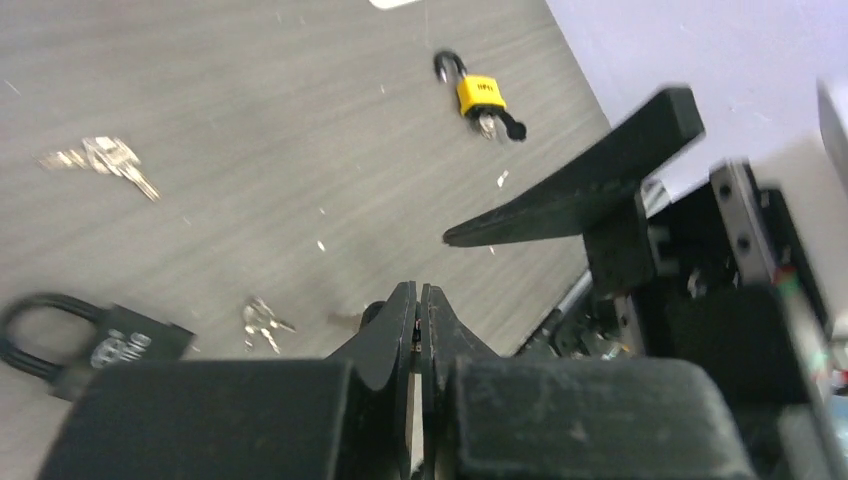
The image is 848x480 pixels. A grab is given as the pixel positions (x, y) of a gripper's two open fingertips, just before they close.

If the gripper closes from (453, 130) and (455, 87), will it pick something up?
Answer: No

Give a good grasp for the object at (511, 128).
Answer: [[465, 71], [489, 144]]

